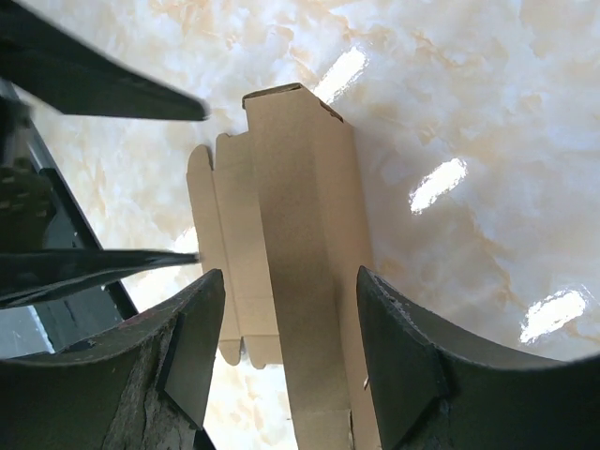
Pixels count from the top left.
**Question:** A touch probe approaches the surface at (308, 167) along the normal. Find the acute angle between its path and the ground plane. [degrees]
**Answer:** 67

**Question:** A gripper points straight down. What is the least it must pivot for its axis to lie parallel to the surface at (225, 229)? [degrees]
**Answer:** 88

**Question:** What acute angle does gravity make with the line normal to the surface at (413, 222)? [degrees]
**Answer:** 0

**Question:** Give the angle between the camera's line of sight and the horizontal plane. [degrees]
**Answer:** 62

